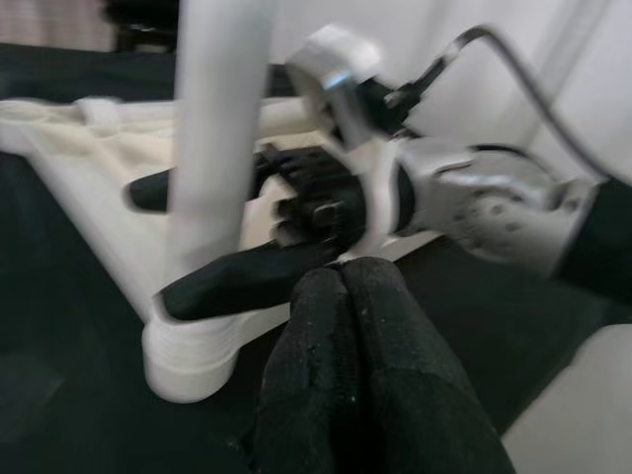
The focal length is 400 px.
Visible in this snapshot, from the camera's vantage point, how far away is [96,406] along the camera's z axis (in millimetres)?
237

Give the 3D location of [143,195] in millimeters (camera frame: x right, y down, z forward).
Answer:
(-99, -24, 226)

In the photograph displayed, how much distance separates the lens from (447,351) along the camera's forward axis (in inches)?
2.66

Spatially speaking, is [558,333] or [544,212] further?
[558,333]

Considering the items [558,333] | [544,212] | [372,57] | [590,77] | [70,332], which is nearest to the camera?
[372,57]

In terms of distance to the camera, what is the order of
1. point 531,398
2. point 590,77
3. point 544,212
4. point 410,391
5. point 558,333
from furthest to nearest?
point 590,77 → point 558,333 → point 531,398 → point 544,212 → point 410,391

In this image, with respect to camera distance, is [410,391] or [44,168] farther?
[44,168]

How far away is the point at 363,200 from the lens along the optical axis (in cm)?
19.1

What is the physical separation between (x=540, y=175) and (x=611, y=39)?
0.457 metres

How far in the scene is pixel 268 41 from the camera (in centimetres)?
14.6

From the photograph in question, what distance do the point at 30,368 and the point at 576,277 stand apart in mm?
316

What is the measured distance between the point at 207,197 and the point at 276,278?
0.045m

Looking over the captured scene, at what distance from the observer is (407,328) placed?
0.067 m

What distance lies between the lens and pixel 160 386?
0.739 ft

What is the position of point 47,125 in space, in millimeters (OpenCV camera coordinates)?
(-262, -107, 386)

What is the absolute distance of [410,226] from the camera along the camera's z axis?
0.759 ft

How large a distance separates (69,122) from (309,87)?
33.5 cm

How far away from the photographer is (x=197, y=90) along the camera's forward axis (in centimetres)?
14.8

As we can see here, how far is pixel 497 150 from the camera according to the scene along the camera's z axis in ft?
0.786

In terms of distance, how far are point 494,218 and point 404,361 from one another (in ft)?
0.564

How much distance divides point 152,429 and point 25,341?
104 mm

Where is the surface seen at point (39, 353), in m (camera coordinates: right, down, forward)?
(-0.177, 0.073, 0.253)

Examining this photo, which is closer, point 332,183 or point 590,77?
point 332,183
